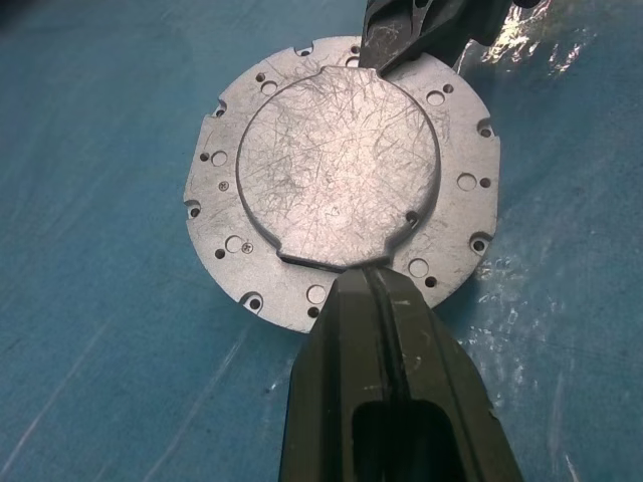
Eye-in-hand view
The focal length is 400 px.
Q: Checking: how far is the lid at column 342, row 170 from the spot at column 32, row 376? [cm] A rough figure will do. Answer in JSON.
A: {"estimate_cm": 15}
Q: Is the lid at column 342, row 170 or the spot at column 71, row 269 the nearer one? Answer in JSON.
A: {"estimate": "lid at column 342, row 170"}
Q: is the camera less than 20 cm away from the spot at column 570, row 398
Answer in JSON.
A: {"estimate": true}
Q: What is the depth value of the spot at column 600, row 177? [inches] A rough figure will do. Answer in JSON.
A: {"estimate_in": 6}
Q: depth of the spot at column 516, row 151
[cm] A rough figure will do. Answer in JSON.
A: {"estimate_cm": 16}
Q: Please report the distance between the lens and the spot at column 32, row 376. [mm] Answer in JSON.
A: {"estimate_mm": 154}
